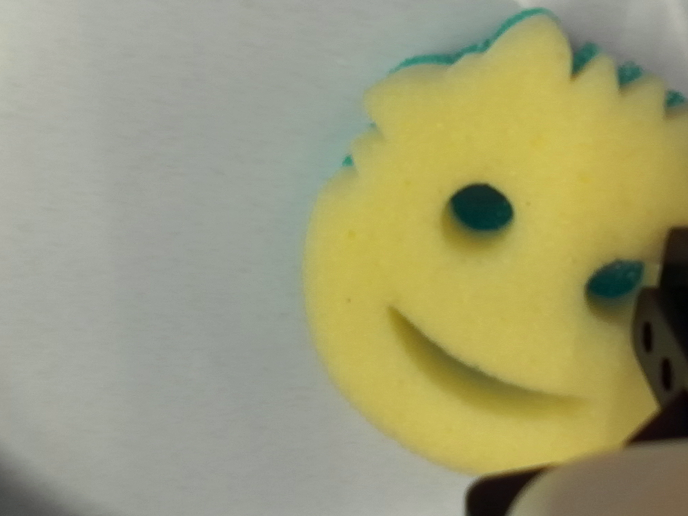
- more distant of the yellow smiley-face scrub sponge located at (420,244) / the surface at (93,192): The surface at (93,192)
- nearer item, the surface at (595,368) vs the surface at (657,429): The surface at (657,429)
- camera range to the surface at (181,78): 179 millimetres
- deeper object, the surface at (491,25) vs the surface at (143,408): The surface at (143,408)
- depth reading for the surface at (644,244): 149 millimetres
